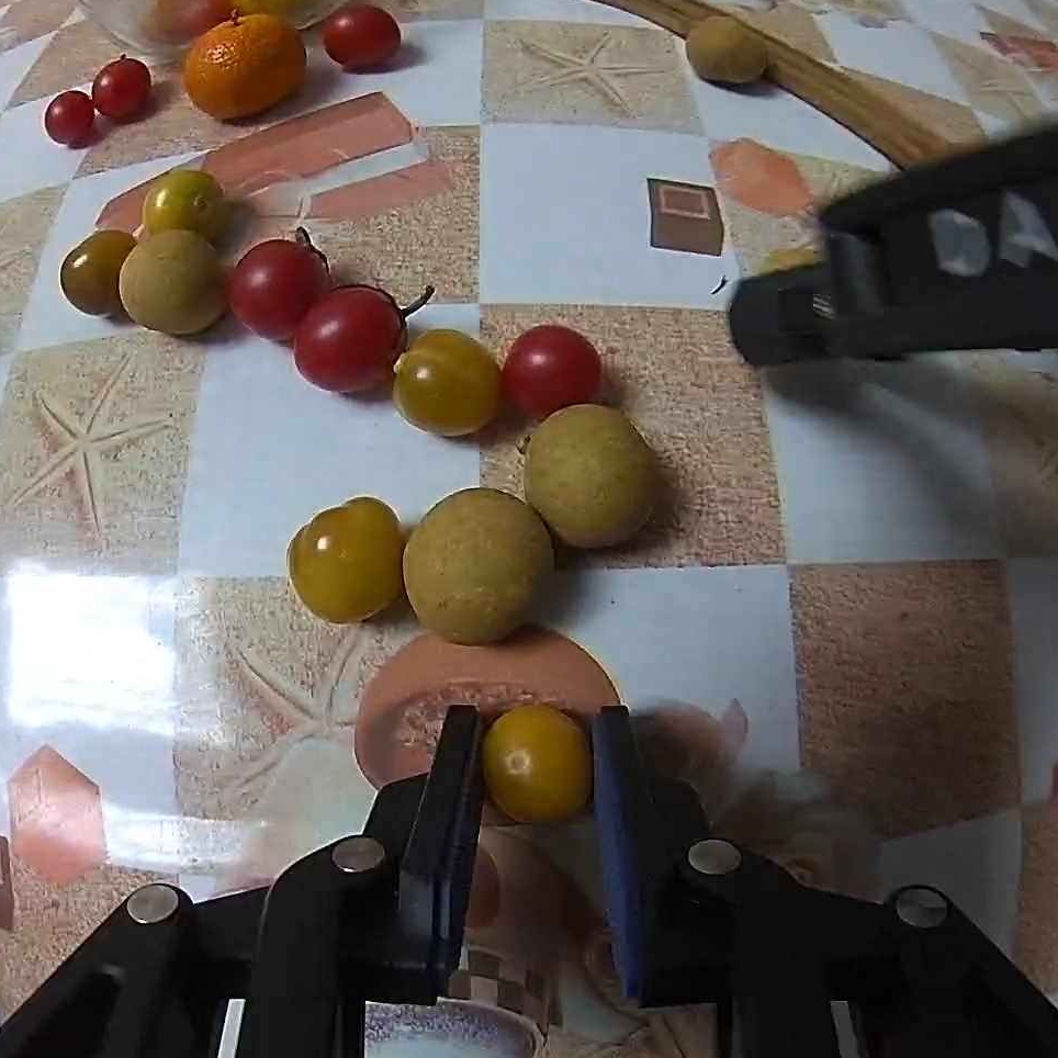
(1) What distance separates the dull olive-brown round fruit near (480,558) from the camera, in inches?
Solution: The depth is 5 in.
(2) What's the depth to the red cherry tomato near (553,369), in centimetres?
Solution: Maybe 13 cm.
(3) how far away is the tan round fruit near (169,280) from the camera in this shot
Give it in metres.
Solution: Somewhere near 0.13 m.
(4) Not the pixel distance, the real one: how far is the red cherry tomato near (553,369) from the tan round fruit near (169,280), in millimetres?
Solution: They're about 89 mm apart.
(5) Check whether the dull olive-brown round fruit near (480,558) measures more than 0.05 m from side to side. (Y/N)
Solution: N.
